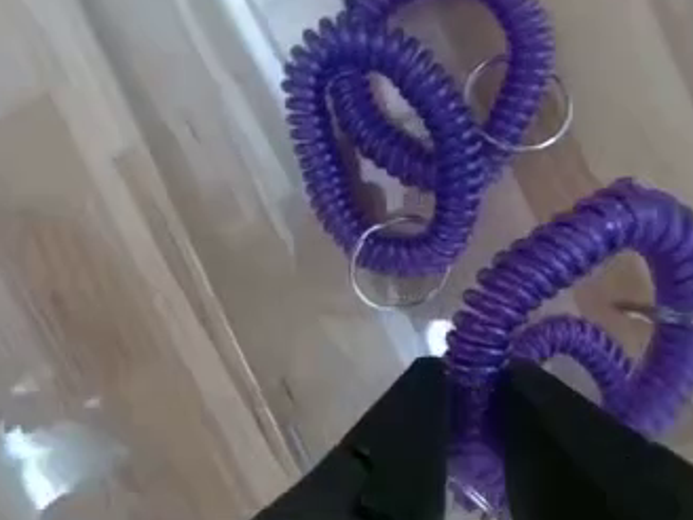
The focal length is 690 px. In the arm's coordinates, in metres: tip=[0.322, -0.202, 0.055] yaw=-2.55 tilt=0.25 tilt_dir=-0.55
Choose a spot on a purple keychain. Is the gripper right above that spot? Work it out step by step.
Purple keychain: pixel (605, 296)
Spot straight below the gripper: (475, 383)
Error right in the picture ≈ 0.030 m
Error up in the picture ≈ 0.005 m
Picture right, in the arm's axes = (cos(yaw), sin(yaw)) = (cos(-2.55), sin(-2.55)) = (-0.830, -0.558)
Picture up, in the arm's axes = (-sin(yaw), cos(yaw)) = (0.558, -0.830)
Move = error right · picture right + error up · picture up = 0.030 · (-0.830, -0.558) + 0.005 · (0.558, -0.830) = (-0.022, -0.021) m
Goal = tip + move = (0.322, -0.202) + (-0.022, -0.021) = (0.300, -0.223) m
Length of the move = √((-0.022)² + (-0.021)²) = 0.030 m
Lined up (within 0.02 m)? 0.030 ≥ 0.02, so no
